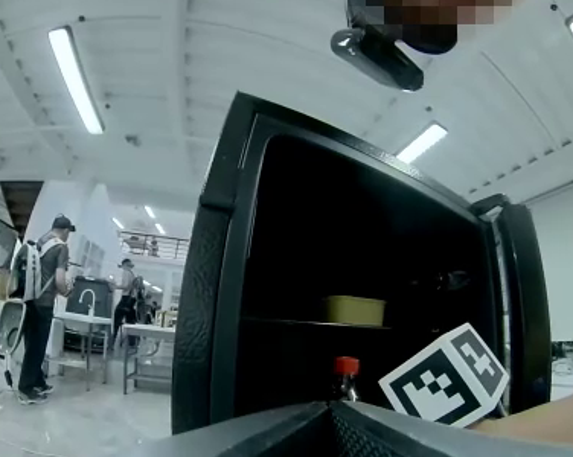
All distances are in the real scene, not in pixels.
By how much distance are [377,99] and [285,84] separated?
0.837 metres

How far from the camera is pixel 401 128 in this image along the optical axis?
7.269 feet

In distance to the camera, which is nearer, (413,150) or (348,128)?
(413,150)

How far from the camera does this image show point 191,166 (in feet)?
10.204

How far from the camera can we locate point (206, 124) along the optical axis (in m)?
2.539

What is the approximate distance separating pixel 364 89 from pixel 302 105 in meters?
0.605

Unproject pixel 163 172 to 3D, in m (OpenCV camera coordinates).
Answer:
(-1.747, -0.839, 3.273)

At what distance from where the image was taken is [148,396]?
1972 mm

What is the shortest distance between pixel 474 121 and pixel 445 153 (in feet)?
1.776

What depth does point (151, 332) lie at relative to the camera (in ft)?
7.343

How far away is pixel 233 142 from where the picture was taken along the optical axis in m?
0.175

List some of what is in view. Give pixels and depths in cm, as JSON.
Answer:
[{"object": "black fridge", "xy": [224, 274], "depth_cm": 14.4}]

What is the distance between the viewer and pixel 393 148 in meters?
2.486

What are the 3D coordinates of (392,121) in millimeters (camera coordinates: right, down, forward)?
(1005, -1126, 2149)

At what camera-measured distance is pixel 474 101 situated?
1.712 meters

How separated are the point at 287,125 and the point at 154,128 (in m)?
3.027

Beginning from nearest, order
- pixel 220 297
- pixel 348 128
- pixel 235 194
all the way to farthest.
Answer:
1. pixel 220 297
2. pixel 235 194
3. pixel 348 128

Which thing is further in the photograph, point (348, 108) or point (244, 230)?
point (348, 108)
